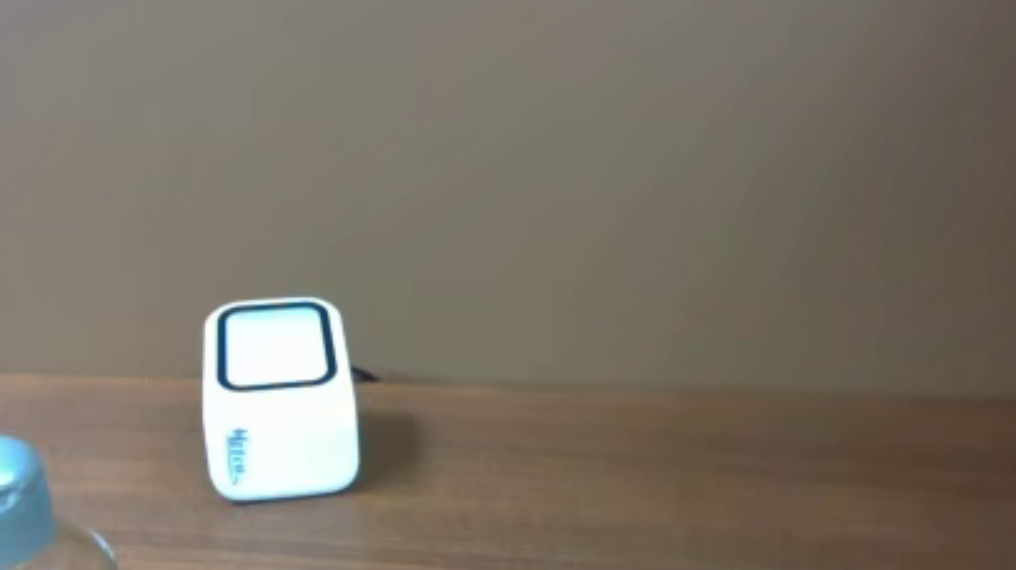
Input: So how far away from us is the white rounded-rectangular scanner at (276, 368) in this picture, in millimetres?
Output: It's about 499 mm away.
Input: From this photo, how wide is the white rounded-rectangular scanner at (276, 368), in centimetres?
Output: Roughly 8.7 cm.
